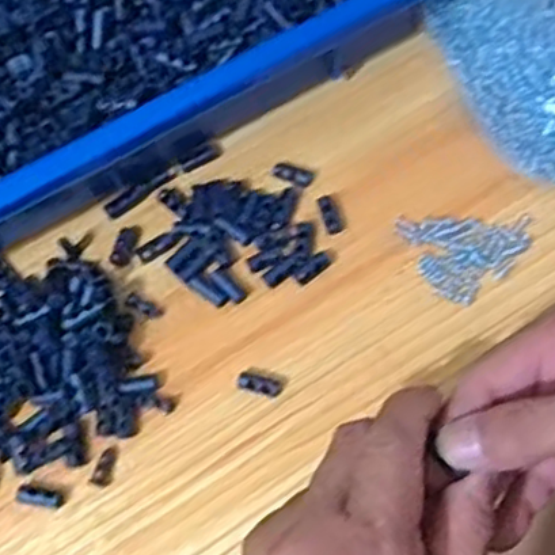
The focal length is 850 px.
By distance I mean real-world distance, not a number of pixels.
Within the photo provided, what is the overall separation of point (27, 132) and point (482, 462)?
243 mm

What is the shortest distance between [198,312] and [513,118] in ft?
0.559

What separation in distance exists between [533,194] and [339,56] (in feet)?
0.375

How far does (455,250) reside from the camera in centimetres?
39.4

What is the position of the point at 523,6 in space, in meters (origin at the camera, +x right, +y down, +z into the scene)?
(0.117, -0.129, 0.401)

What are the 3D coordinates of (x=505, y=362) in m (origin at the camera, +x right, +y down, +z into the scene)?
(0.087, 0.033, 0.318)

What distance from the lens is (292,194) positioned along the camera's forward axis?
0.413 m

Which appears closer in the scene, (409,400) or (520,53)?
(409,400)

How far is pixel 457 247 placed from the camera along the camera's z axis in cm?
39.4

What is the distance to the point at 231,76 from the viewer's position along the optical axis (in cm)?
39.9

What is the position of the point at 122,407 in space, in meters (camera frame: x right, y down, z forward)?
(-0.067, 0.057, 0.380)

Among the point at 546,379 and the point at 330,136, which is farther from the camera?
the point at 330,136

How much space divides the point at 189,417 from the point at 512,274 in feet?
0.528

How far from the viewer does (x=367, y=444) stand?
29.2cm

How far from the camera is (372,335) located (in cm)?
38.5

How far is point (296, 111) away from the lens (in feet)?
1.418

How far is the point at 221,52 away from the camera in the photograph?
401 millimetres

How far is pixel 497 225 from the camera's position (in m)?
0.399

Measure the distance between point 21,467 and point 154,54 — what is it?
0.196 m

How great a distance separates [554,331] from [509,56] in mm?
146

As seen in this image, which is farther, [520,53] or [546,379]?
[520,53]
